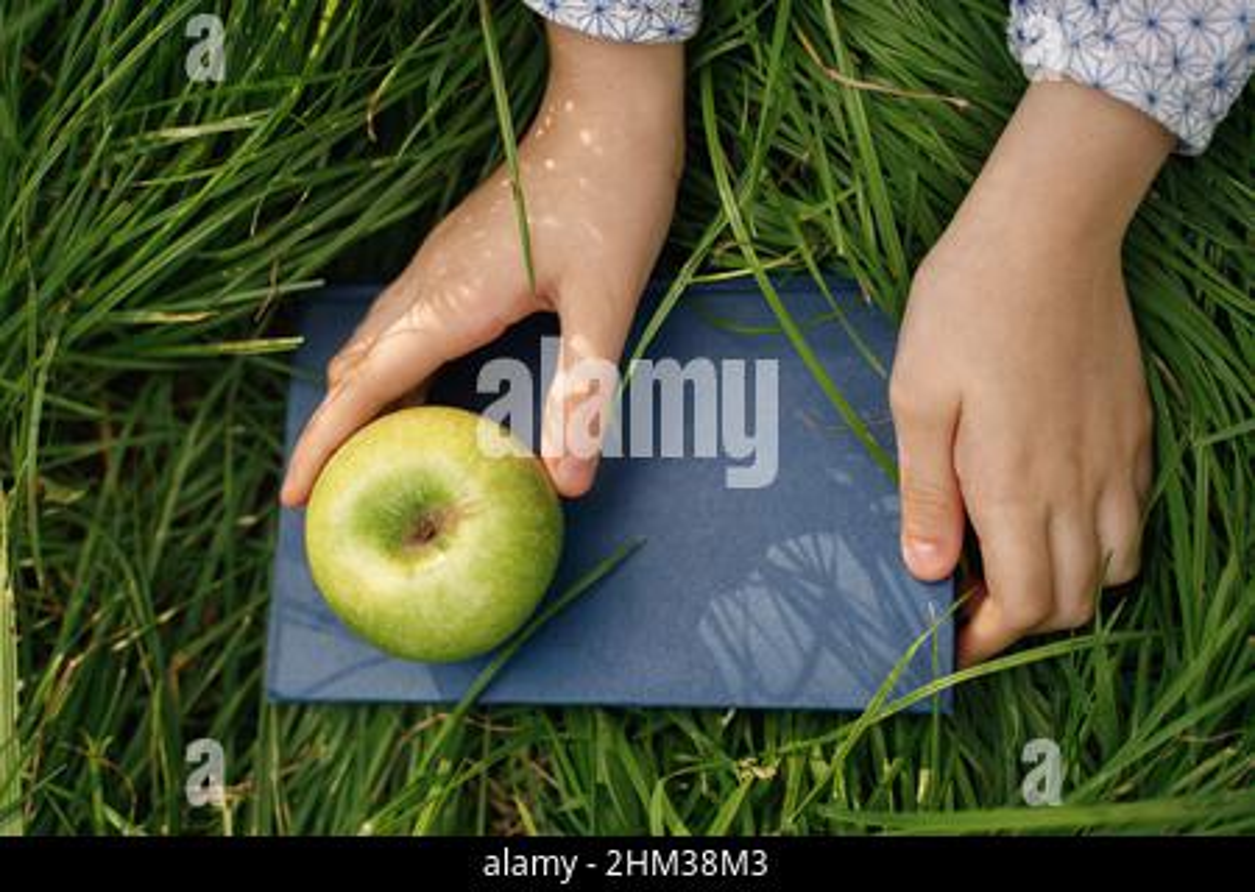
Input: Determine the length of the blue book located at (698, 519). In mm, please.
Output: 192 mm.
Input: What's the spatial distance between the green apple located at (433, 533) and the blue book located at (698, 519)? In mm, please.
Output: 87 mm.
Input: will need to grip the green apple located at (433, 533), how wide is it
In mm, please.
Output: 73 mm.
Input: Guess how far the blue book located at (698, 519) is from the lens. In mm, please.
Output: 691 mm.
